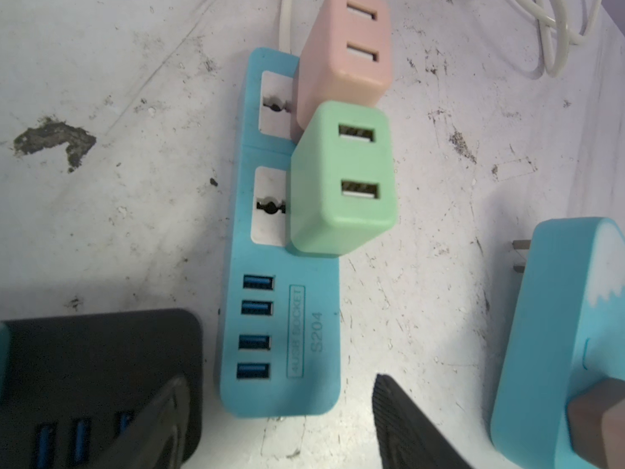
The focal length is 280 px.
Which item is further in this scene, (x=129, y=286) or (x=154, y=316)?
(x=129, y=286)

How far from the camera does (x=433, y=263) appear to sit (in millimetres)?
190

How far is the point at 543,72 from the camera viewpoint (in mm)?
295

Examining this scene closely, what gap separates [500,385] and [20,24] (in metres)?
0.32

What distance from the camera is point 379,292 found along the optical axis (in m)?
0.17

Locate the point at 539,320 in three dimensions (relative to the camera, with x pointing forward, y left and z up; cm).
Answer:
(17.5, -12.7, -4.5)

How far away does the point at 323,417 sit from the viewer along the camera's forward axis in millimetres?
143

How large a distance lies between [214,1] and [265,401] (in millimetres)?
214

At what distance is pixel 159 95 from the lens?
147mm

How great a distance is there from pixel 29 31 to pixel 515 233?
0.32 metres

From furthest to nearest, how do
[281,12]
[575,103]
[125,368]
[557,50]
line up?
[575,103], [557,50], [281,12], [125,368]

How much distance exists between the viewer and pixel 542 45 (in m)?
0.30

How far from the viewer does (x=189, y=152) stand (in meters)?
0.15

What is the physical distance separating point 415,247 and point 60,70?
218 mm

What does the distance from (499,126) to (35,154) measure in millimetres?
314

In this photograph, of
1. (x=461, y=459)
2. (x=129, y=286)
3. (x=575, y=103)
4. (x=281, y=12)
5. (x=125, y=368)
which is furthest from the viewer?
(x=575, y=103)

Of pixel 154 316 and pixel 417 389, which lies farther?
pixel 417 389

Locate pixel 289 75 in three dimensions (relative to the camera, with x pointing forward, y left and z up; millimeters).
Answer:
(144, 12, 77)

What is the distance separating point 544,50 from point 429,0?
0.14 meters

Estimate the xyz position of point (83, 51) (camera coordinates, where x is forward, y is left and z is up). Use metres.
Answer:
(0.137, 0.121, 0.091)

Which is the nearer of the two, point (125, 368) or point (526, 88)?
point (125, 368)

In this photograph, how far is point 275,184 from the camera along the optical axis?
0.13 m

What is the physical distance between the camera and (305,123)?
0.12m
